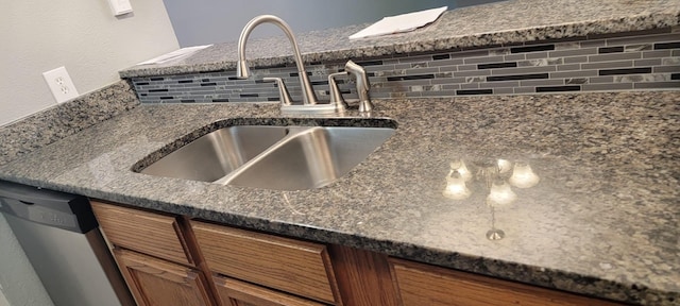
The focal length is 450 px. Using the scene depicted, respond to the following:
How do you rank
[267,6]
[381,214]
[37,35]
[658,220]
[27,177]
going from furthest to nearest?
1. [267,6]
2. [37,35]
3. [27,177]
4. [381,214]
5. [658,220]

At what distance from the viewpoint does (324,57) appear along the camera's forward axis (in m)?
1.20

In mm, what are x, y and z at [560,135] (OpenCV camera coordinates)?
(389, -31, 794)

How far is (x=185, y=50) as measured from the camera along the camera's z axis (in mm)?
1812

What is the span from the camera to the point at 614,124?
2.59ft

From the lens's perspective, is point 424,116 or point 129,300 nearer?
point 424,116

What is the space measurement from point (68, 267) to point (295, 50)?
35.3 inches

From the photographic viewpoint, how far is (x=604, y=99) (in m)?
0.90

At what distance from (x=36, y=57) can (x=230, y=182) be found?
36.7 inches

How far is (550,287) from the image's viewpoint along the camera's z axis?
0.54 meters

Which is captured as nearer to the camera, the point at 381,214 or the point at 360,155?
the point at 381,214

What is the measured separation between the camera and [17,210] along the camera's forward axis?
4.25 ft

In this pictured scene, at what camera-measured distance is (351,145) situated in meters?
1.16

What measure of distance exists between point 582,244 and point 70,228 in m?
1.18

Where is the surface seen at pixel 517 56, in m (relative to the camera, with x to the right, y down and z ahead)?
(0.39, -0.21, 0.98)

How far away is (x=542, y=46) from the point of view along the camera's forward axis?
94 cm

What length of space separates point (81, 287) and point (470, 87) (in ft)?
3.98

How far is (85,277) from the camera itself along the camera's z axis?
1.26m

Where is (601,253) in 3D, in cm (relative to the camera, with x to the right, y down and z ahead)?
(30, 11, 51)

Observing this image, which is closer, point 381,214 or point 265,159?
point 381,214

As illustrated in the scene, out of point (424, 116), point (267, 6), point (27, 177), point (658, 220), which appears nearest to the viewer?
point (658, 220)

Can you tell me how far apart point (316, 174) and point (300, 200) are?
449 millimetres

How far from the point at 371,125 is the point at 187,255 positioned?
52 centimetres
